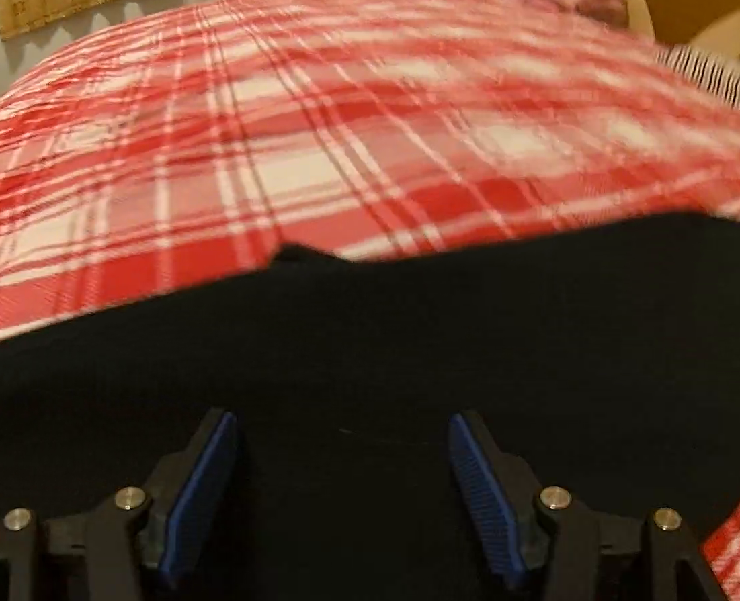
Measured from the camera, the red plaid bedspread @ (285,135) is 263 millimeters away.
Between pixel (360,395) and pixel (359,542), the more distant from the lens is pixel (360,395).
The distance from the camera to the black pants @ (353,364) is 138 millimeters.
